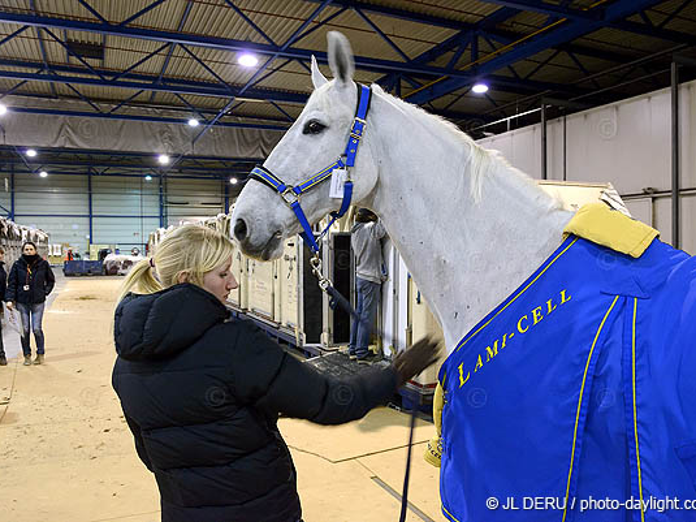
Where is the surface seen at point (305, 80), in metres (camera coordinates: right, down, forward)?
(-1.13, -4.76, 12.70)

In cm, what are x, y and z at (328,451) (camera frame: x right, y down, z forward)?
(-16, 153, 388)

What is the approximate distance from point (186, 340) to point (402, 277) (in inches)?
150

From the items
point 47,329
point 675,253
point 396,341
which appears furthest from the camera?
point 47,329

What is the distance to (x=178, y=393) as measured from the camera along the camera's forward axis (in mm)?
1261

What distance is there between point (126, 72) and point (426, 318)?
32.7 feet

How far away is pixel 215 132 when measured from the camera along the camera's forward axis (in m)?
16.7

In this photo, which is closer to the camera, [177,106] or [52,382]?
[52,382]

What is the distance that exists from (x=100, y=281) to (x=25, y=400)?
18.2 meters

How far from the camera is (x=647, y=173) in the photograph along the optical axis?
21.9ft

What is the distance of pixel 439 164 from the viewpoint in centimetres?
147

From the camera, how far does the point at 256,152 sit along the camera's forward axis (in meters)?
17.0

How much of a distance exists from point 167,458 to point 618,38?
12149 millimetres

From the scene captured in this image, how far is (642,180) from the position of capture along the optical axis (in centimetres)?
676

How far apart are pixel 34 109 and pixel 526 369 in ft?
54.3

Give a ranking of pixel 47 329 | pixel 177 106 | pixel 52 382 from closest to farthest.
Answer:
pixel 52 382 < pixel 47 329 < pixel 177 106

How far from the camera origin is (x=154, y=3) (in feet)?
25.1

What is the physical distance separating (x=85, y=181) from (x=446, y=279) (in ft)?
106

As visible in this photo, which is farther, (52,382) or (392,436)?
(52,382)

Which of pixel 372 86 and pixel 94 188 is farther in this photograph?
pixel 94 188

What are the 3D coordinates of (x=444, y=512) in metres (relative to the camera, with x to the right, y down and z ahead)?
(0.27, 0.70, 1.35)

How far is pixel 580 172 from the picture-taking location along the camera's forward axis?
7.58 m

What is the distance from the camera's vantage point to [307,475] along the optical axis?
344 cm
